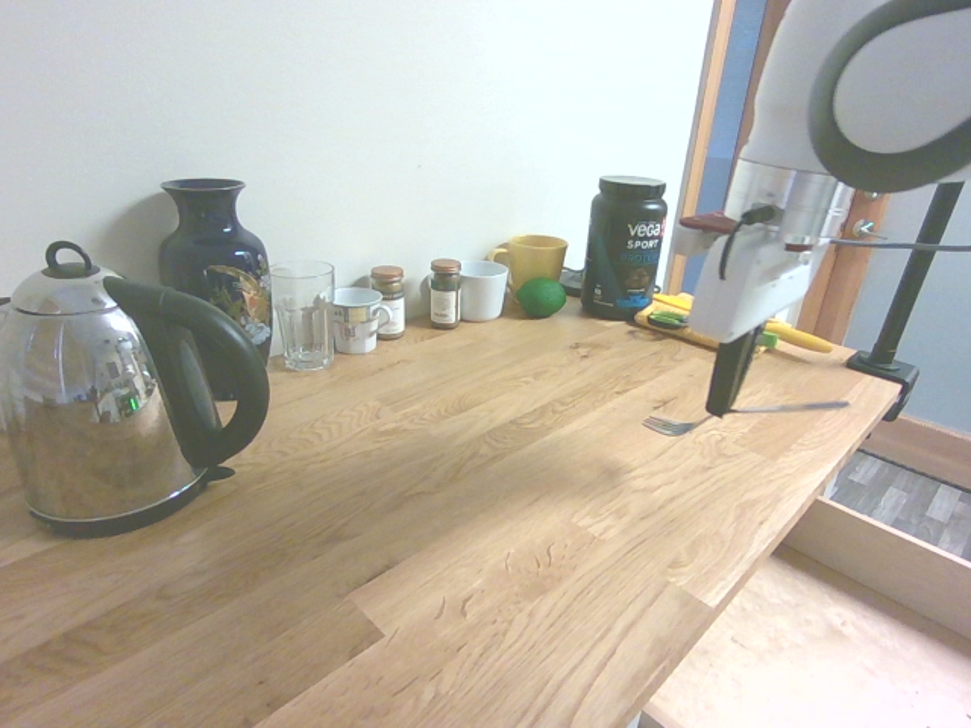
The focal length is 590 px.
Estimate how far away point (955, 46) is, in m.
0.294
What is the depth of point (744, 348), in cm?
51.8
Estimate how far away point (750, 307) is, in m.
0.458
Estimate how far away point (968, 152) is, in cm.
30.8
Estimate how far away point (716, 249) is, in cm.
43.9
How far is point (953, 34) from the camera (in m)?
0.295
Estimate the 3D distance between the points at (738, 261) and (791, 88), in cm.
12.8
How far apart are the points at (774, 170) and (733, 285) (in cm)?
9.6
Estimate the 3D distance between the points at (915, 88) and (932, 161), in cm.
3.9
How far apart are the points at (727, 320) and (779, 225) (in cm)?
8.8
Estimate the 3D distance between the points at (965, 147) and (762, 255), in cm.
13.8
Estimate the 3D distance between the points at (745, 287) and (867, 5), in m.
0.196
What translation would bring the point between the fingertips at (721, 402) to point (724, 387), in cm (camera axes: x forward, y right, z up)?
-1.7, -0.4, 1.5
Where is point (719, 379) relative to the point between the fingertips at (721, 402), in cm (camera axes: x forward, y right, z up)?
-1.7, -0.8, 2.2
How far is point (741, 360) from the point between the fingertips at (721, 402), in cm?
5.7
